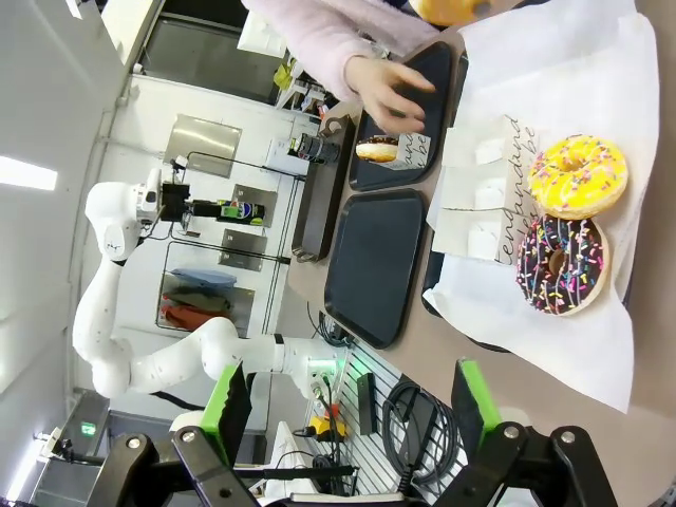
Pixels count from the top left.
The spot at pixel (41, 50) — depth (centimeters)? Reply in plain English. The spot at pixel (41, 50) has a depth from the camera of 193.2 centimeters.
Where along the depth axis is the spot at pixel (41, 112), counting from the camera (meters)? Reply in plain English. Relative to the camera, the spot at pixel (41, 112) sits at a depth of 2.256 meters.
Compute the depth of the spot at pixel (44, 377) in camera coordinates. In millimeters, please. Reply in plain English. The spot at pixel (44, 377) sits 2977 millimeters from the camera.
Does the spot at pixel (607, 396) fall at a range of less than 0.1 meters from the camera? no
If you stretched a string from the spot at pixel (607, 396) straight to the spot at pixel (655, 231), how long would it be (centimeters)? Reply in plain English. The estimated distance from the spot at pixel (655, 231) to the spot at pixel (607, 396) is 14.0 centimeters.
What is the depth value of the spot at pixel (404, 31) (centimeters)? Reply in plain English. The camera is separated from the spot at pixel (404, 31) by 70.4 centimeters.
